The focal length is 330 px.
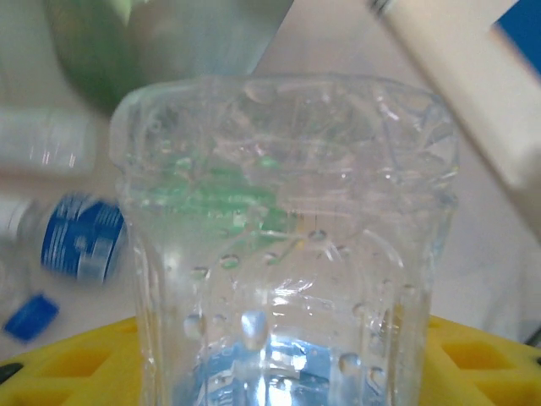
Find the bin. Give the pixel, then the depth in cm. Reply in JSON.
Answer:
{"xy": [170, 43], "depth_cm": 26.0}

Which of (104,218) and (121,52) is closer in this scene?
(104,218)

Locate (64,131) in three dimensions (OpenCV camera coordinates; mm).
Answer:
(-168, -58, 269)

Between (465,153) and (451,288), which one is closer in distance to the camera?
(451,288)

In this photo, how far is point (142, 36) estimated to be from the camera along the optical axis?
0.252 meters

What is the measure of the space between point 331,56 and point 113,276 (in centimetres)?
50.5

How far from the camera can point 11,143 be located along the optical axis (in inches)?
10.02

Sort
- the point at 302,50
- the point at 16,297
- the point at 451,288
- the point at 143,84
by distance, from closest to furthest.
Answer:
1. the point at 16,297
2. the point at 143,84
3. the point at 451,288
4. the point at 302,50

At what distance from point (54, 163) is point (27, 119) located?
39mm

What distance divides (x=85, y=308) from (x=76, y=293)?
0.015 metres

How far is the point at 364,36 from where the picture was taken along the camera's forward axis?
2.195ft

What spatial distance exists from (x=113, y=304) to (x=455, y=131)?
0.671 meters

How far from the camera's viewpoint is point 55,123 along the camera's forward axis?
269 millimetres

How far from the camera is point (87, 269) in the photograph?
23.7 cm

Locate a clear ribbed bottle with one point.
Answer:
(287, 255)

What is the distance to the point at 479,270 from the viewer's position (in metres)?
0.484

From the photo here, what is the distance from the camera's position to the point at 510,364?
0.062 metres

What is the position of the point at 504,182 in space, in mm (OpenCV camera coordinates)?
(474, -41, 669)

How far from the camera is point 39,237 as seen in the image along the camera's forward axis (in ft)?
0.759
